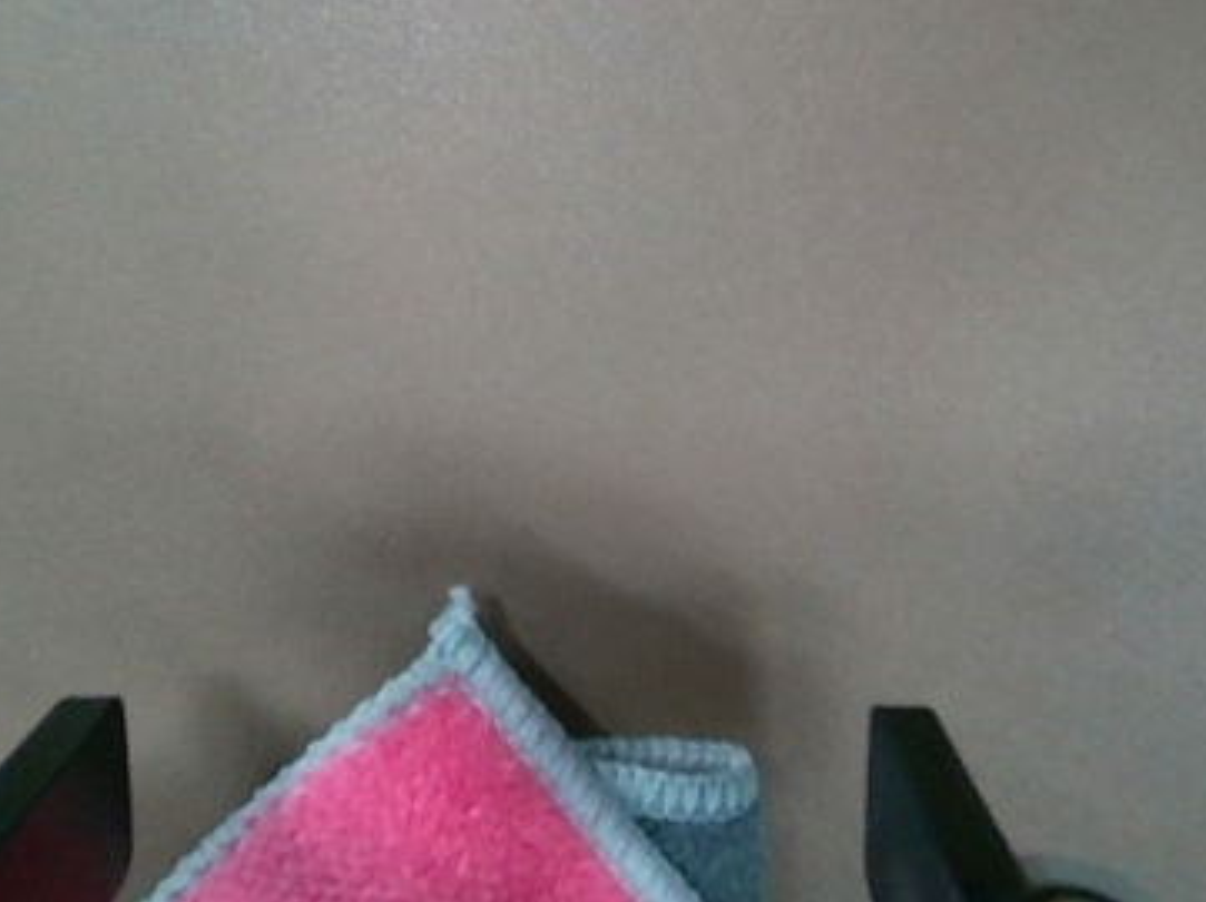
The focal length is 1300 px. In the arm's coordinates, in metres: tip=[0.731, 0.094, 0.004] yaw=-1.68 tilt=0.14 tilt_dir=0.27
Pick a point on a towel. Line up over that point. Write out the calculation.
Towel: at (459, 883)
Going straight down, the gripper lands at: (511, 739)
Error right in the image ≈ -0.005 m
Error up in the image ≈ -0.013 m
Image right, in the arm's axes = (cos(yaw), sin(yaw)) = (cos(-1.68), sin(-1.68)) = (-0.109, -0.994)
Image up, in the arm's axes = (-sin(yaw), cos(yaw)) = (0.994, -0.109)
Move = error right × image right + error up × image up = -0.005 × (-0.109, -0.994) + (-0.013) × (0.994, -0.109) = (-0.012, 0.006) m
New position = tip + move = (0.731, 0.094) + (-0.012, 0.006) = (0.719, 0.100) m
Distance to move = √((-0.012)² + 0.006²) = 0.013 m
Lined up to begin with (within 0.02 m)? 0.013 < 0.02, so yes
